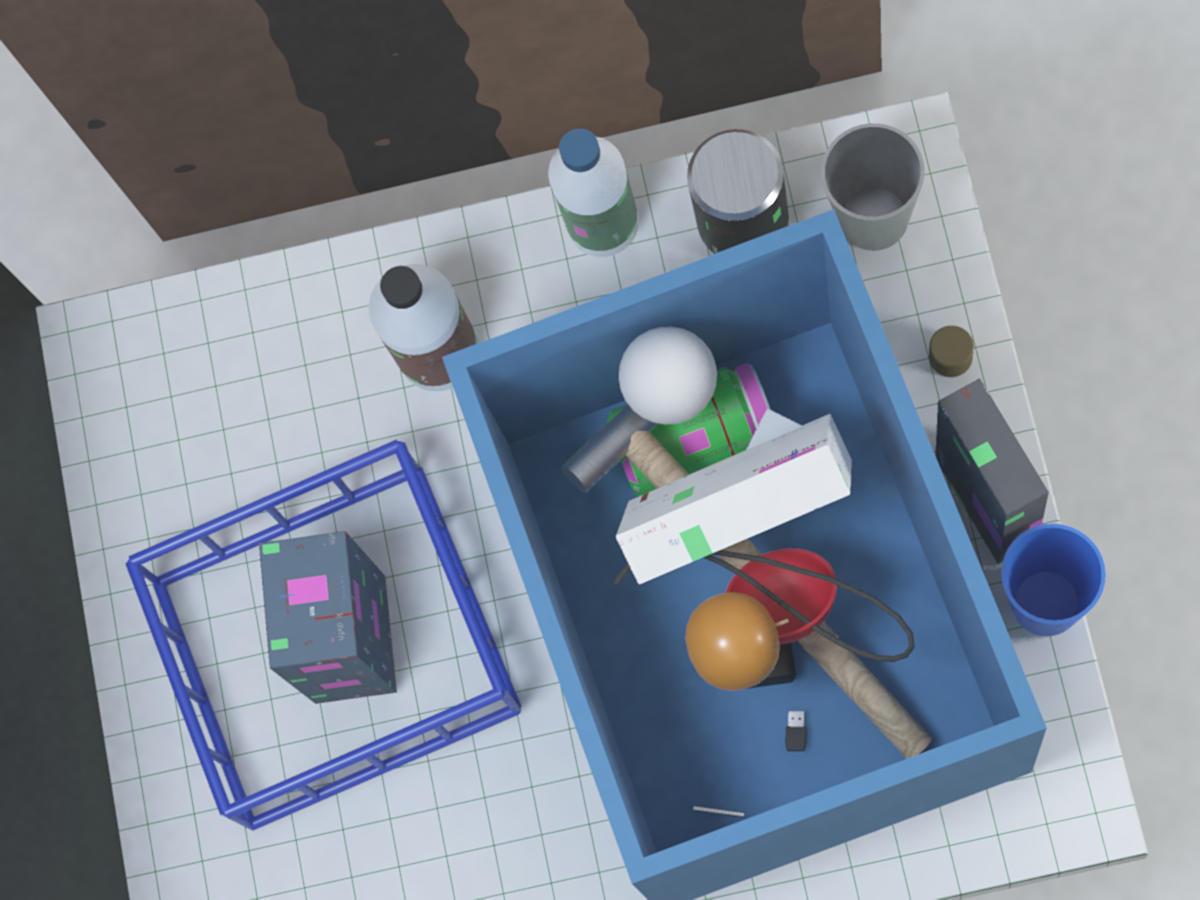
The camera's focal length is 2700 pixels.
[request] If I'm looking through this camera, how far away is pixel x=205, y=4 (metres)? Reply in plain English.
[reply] In camera coordinates, pixel x=205, y=4 has a depth of 2.41 m.
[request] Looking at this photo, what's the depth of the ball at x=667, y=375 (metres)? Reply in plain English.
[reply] The distance between the lens and the ball at x=667, y=375 is 1.95 m.
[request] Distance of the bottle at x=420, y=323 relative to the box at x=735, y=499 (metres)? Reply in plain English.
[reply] The vector from the box at x=735, y=499 to the bottle at x=420, y=323 has a length of 0.31 m.
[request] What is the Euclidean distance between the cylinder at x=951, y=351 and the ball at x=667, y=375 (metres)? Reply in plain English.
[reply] A straight line from the cylinder at x=951, y=351 to the ball at x=667, y=375 would be 0.27 m long.
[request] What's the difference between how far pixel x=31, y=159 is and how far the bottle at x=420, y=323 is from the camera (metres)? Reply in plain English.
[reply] The camera's distance to pixel x=31, y=159 is greater than its distance to the bottle at x=420, y=323 by 0.93 m.
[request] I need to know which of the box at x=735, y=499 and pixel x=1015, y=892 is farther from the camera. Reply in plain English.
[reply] Of the box at x=735, y=499 and pixel x=1015, y=892, the one sitting further away is pixel x=1015, y=892.
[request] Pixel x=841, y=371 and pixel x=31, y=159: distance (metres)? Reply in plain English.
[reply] The estimated distance from pixel x=31, y=159 to pixel x=841, y=371 is 1.19 m.
